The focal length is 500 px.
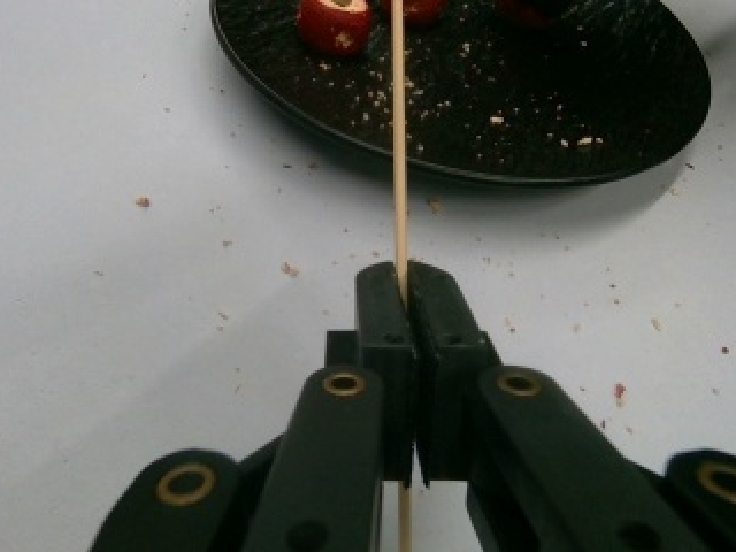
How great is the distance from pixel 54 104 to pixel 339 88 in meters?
0.11

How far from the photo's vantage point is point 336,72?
7.62 inches

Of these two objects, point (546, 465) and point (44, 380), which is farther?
point (44, 380)

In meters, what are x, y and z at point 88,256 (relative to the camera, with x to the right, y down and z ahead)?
(-0.084, -0.006, 0.146)

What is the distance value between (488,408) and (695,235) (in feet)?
0.53

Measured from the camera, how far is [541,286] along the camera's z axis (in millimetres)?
163

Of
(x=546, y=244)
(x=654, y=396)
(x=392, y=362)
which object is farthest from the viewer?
(x=546, y=244)

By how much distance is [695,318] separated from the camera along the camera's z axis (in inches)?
6.47

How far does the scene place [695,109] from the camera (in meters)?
0.20

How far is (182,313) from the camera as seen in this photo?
0.458ft

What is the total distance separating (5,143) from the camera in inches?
6.55

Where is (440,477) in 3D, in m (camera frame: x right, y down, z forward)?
(0.011, 0.032, 0.079)

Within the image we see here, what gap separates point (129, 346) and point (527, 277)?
0.400 feet

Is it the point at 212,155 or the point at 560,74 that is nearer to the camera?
the point at 212,155

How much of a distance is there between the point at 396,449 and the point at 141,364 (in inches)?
3.22

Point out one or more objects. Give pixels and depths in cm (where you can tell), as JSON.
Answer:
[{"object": "black round plate", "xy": [550, 104], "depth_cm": 20.5}, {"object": "thin wooden skewer", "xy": [396, 139]}]

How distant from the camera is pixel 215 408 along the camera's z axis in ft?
0.41

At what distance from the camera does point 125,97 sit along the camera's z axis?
187mm
